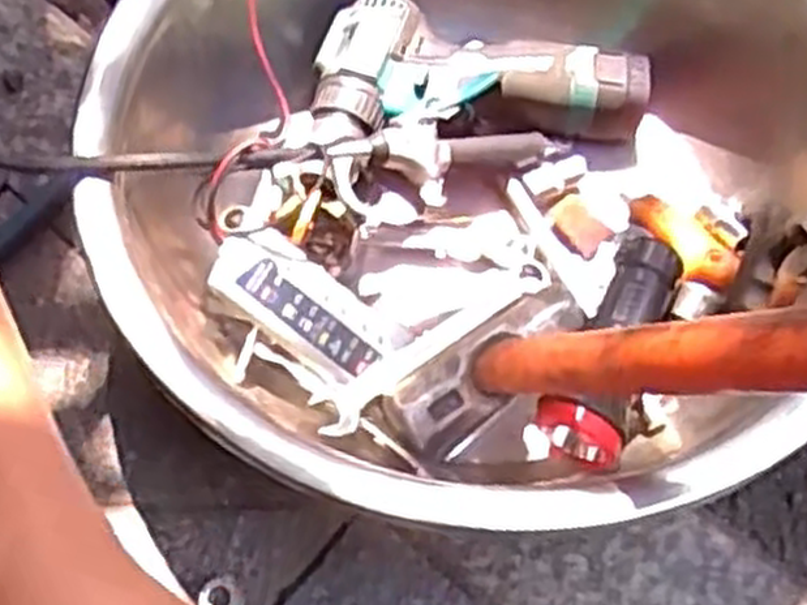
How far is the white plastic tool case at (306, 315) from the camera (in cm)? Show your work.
Endpoints: (218, 248), (378, 361)
True span ≈ 10.7 cm
Span in the image = √((378 − 218)² + (361 − 248)²) = 196 px
Focal length ≈ 1030 px
Depth = focal length × true span / span in the image = 1030 × 10.7 / 196 = 56.2 cm
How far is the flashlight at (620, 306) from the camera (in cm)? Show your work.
Endpoints: (645, 233), (569, 460)
True span ≈ 13.0 cm
Span in the image = √((645 − 569)² + (460 − 233)²) = 239 px
Depth = focal length × true span / span in the image = 1030 × 13.0 / 239 = 56.0 cm
